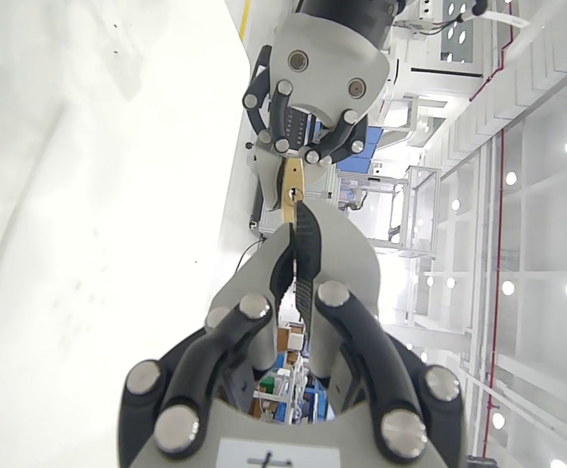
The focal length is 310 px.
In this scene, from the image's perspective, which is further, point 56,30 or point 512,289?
point 512,289

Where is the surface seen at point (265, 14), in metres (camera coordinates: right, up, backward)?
(-0.161, 2.173, -2.878)

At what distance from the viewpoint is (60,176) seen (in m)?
0.241

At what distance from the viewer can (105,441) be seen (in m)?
0.334

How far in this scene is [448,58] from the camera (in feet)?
19.378

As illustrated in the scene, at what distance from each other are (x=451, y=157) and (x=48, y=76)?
23.653ft

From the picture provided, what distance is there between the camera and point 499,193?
5.366m

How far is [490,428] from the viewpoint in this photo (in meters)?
4.671

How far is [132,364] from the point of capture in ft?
1.218

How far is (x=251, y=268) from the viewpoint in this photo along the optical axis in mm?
105

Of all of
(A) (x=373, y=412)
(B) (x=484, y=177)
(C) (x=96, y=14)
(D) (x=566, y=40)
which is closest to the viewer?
(A) (x=373, y=412)

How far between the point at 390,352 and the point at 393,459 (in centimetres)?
2.4

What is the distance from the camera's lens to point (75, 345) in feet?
0.919

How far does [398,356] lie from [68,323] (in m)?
0.299

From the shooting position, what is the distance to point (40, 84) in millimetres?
210

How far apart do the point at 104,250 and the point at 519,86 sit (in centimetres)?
599.9

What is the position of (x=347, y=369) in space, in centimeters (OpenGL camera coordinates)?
(1.7, -3.4, -7.9)

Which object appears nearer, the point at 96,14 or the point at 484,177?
the point at 96,14

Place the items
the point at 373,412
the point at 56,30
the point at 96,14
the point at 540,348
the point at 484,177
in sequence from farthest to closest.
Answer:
the point at 484,177 > the point at 540,348 > the point at 96,14 > the point at 56,30 > the point at 373,412

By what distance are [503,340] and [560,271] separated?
1.452m

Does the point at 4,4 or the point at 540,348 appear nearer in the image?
the point at 4,4

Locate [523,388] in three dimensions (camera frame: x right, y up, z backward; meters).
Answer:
(3.406, -2.185, -4.251)

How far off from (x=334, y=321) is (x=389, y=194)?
3888 millimetres
